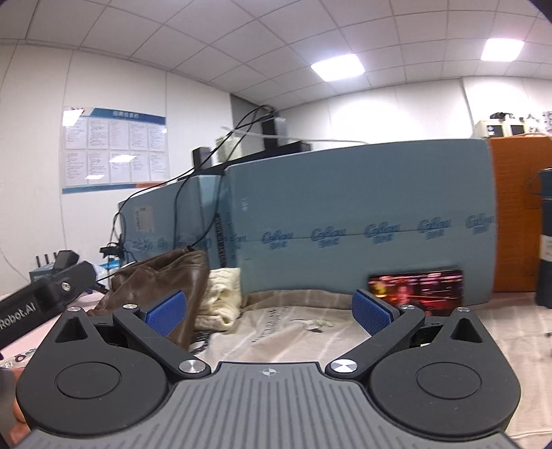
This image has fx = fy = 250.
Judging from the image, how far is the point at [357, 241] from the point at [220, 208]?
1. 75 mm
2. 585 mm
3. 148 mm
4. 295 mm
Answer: 4.
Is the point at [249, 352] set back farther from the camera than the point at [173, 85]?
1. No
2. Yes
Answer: 1.
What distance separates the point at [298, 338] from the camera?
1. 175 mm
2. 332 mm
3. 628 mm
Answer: 2.
